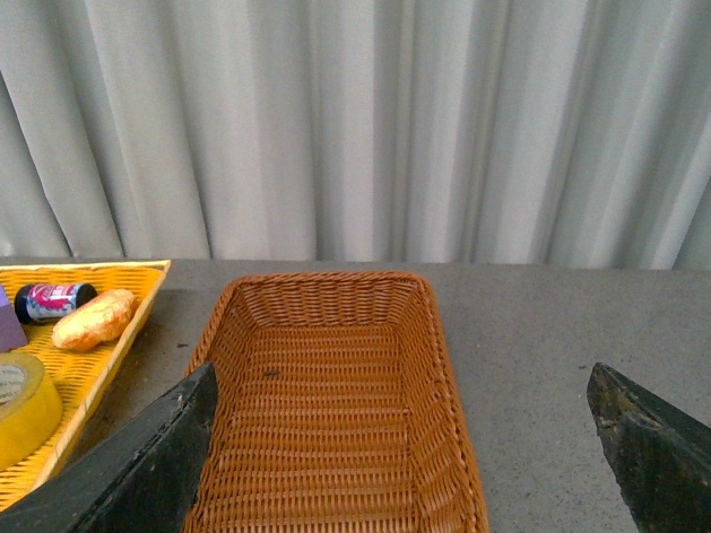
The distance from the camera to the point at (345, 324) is 55.4cm.
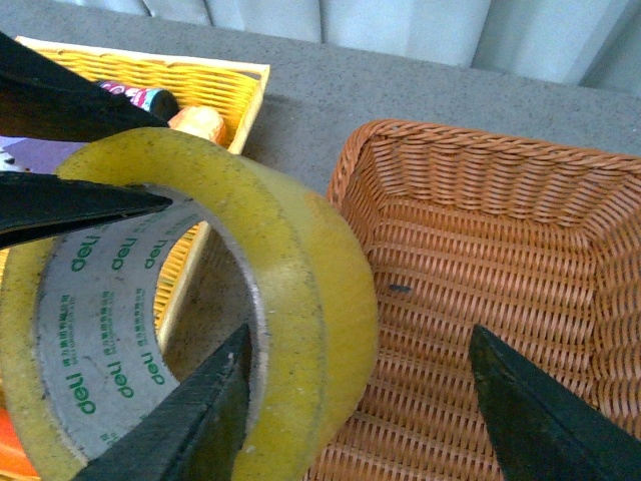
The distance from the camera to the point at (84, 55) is 38.7cm.
